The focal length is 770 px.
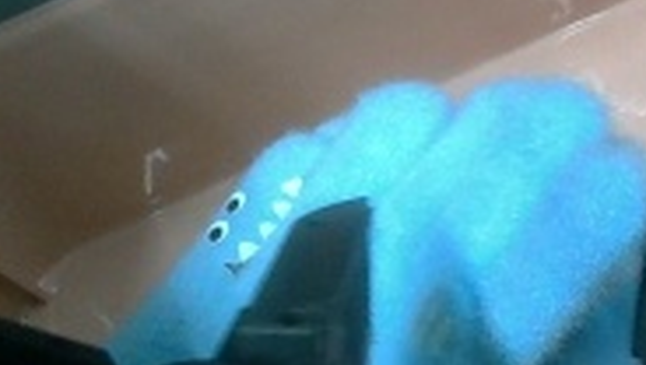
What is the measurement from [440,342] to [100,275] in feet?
0.456

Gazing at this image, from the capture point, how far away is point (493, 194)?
0.125 meters

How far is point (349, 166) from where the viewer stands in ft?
0.461

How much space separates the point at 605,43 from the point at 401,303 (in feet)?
0.477

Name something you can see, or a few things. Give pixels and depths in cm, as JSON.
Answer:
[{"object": "sock", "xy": [479, 233], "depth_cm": 12.2}]

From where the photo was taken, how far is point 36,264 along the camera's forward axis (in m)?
0.228

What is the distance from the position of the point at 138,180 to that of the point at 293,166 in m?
0.083

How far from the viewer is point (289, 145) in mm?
157

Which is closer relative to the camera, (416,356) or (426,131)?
(416,356)

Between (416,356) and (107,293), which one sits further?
(107,293)

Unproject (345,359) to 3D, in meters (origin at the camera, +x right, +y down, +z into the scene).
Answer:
(0.003, 0.019, 0.079)

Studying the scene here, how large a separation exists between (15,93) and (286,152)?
0.244 feet

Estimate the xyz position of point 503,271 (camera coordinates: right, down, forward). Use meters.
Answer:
(0.028, 0.014, 0.117)

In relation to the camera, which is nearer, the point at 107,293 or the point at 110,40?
the point at 110,40

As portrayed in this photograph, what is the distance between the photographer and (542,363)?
109 millimetres

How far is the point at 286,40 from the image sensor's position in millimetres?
202

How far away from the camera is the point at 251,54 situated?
202 mm

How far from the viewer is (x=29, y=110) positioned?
195mm
